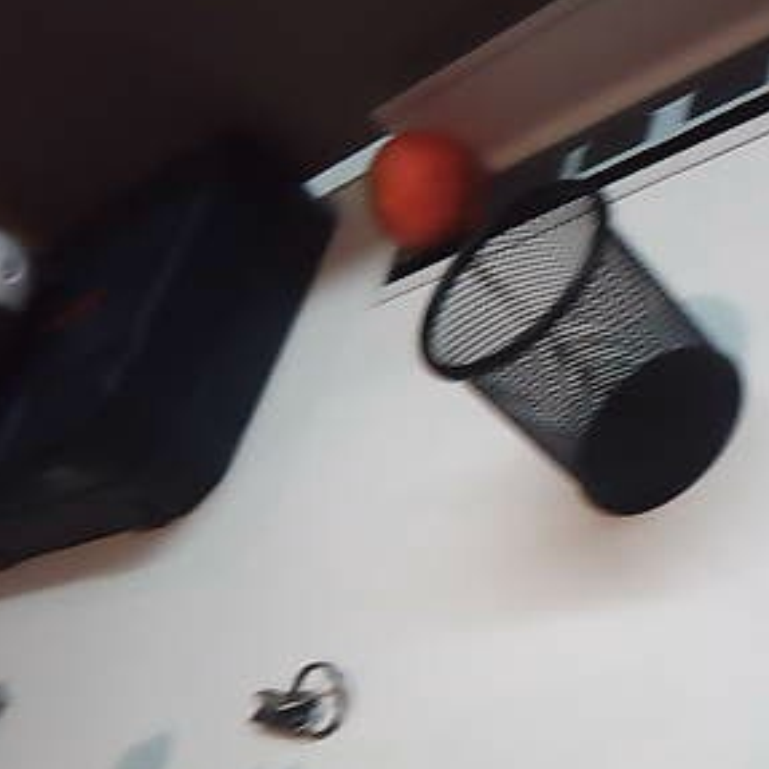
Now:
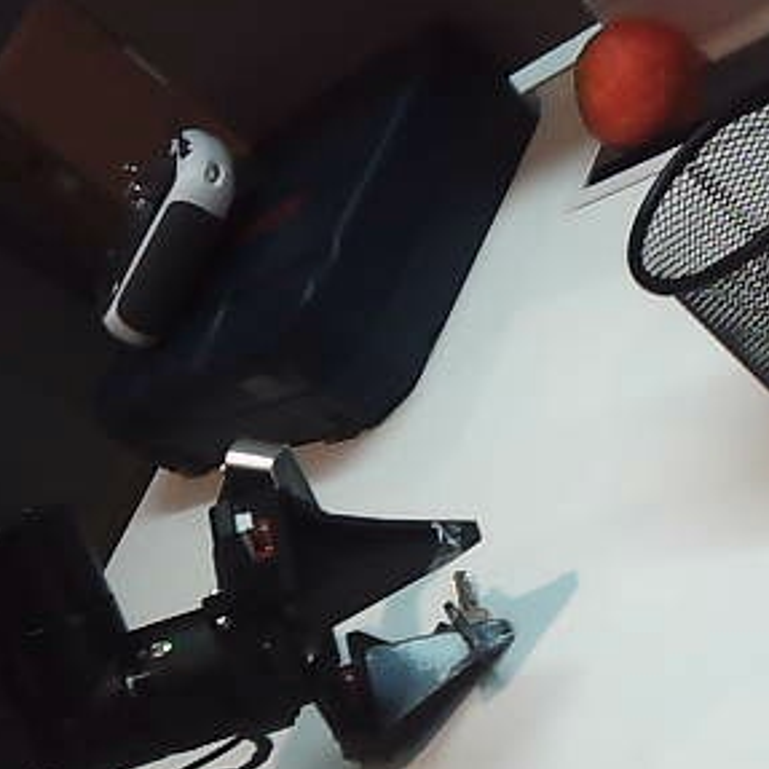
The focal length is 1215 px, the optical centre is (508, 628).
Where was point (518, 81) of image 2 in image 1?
[314, 187]
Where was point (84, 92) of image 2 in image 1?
out of view
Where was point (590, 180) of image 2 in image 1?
[391, 277]
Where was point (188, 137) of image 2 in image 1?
out of view
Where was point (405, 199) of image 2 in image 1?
[208, 295]
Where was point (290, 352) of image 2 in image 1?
[95, 444]
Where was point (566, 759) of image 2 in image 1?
out of view
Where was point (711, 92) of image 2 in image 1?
[497, 198]
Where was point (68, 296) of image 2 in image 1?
out of view
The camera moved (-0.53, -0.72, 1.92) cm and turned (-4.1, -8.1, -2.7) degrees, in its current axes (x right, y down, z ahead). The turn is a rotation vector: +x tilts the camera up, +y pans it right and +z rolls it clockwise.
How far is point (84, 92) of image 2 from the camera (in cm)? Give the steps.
In image 1: out of view, so can't triangulate
Depth ≈ 273.9 cm
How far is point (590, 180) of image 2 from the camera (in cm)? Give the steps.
In image 1: (391, 277)
Lens distortion: small
Without the rotation = (391, 277) rotated by (4.1, 8.1, 2.7) degrees = (582, 180)
Shift in x = 582 − 590 = -8 px, too small to triangulate
Depth ≈ 73.1 cm
